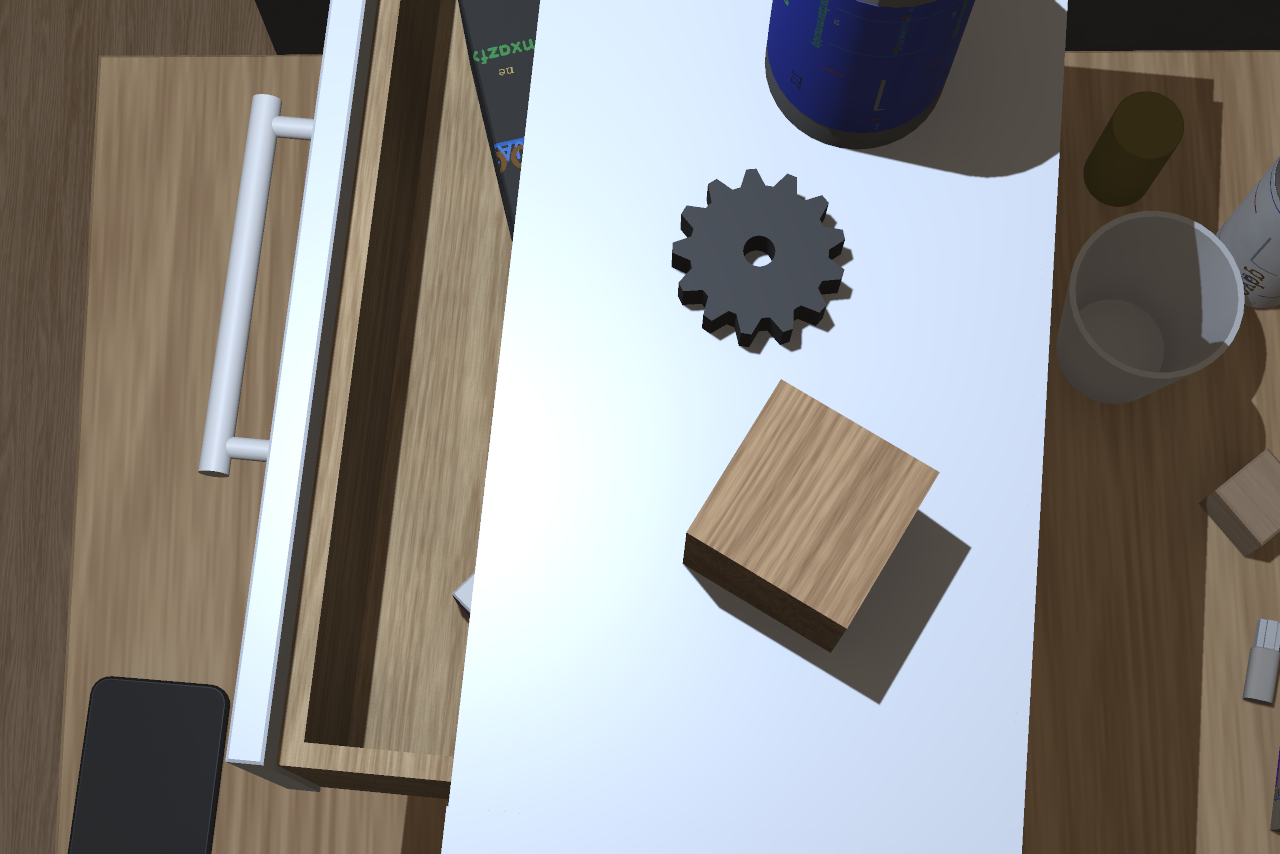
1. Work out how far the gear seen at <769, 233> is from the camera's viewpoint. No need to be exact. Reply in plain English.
0.68 m, roughly.
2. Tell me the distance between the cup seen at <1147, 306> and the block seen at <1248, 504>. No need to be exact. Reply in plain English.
It's about 0.12 m.
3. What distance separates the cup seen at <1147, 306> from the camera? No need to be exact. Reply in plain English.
It's 1.16 m away.
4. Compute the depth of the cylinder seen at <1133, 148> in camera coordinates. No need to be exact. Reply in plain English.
1.11 m from the camera.
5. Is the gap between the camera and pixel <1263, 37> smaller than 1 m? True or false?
false
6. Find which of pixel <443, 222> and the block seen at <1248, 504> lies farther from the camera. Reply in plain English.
The block seen at <1248, 504> lies farther out.
